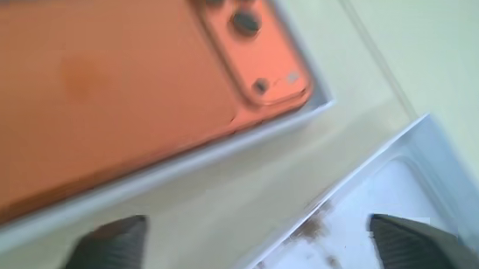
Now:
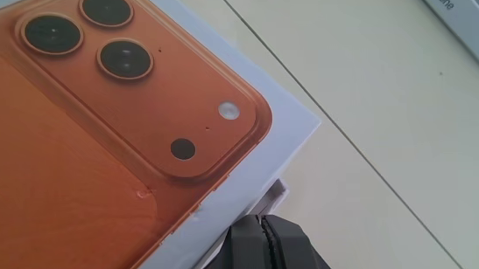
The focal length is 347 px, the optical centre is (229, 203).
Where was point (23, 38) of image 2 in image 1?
out of view
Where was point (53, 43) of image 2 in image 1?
out of view
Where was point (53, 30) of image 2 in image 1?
out of view
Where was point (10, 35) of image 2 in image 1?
out of view
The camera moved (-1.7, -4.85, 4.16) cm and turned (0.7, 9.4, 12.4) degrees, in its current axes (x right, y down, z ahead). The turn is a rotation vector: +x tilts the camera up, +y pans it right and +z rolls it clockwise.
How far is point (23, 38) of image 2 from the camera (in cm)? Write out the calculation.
Same point in image 1: out of view, so can't triangulate
Depth by eye ≈ 9.6 cm
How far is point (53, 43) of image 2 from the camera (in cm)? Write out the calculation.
Same point in image 1: out of view, so can't triangulate
Depth by eye ≈ 9.8 cm
